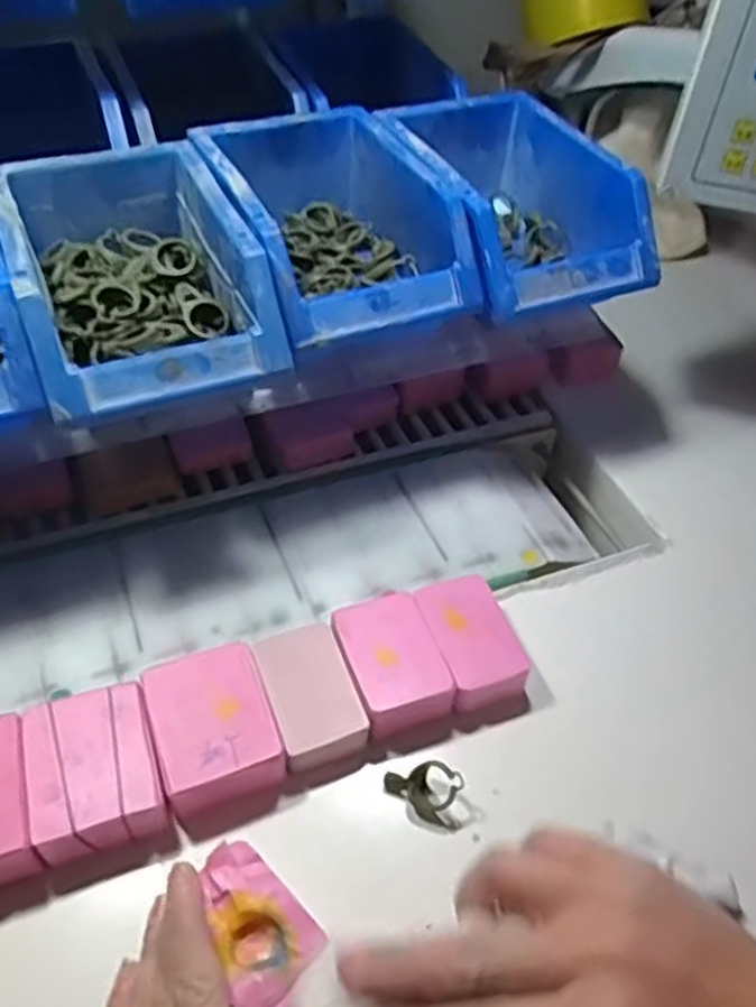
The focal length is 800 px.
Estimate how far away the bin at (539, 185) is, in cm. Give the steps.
Edges: (377, 116), (657, 284)
True span ≈ 21.7 cm
Apparent span = sqrt((657 - 377)^2 + (284 - 116)^2) = 327 px
Distance from the camera = focal length * true span / apparent span = 800 * 21.7 / 327 = 53.1 cm
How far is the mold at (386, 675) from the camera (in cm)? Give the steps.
Edges: (372, 598), (419, 725)
True span ≈ 7.4 cm
Apparent span = sqrt((419 - 372)^2 + (725 - 598)^2) = 135 px
Distance from the camera = focal length * true span / apparent span = 800 * 7.4 / 135 = 43.9 cm
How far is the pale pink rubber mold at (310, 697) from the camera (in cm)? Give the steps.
Edges: (292, 629), (334, 761)
True span ≈ 7.5 cm
Apparent span = sqrt((334 - 292)^2 + (761 - 629)^2) = 139 px
Distance from the camera = focal length * true span / apparent span = 800 * 7.5 / 139 = 43.2 cm
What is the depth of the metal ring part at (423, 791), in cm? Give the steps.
Edges: (383, 788), (464, 788)
True span ≈ 4.0 cm
Apparent span = 464 - 383 = 81 px
Distance from the camera = focal length * true span / apparent span = 800 * 4.0 / 81 = 39.5 cm
